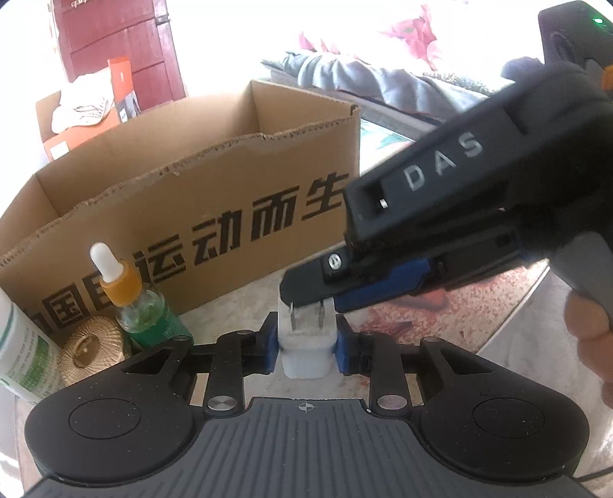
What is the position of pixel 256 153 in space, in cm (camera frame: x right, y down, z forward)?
(-2.8, -5.4, 15.0)

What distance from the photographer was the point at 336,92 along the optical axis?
2.140ft

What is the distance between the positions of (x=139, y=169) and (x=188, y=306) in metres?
0.21

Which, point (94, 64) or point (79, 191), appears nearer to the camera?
point (79, 191)

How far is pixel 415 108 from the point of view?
440 mm

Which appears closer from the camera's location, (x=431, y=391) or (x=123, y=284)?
(x=431, y=391)

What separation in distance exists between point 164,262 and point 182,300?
3.9cm

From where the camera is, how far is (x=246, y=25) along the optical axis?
4.785 feet

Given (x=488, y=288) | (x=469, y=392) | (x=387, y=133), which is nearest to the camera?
(x=469, y=392)

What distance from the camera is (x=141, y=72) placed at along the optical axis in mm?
1369

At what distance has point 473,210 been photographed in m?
0.06

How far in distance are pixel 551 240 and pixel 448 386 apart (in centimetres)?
5.7

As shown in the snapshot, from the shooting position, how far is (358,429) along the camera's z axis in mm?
53

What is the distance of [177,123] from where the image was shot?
29.0cm

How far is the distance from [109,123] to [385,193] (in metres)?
1.30

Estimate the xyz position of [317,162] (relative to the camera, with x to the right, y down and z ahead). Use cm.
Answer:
(0.6, -5.6, 17.4)

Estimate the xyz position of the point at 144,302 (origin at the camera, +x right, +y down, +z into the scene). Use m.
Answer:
(-0.087, 0.026, 0.134)

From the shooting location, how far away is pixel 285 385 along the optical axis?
155mm

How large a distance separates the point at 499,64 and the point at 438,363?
34.59 inches

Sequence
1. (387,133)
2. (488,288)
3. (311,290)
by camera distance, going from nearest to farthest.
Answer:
1. (311,290)
2. (488,288)
3. (387,133)

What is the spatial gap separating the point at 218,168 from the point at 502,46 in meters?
0.88

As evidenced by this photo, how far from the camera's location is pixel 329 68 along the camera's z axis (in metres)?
0.66

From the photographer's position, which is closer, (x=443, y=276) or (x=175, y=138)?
(x=443, y=276)
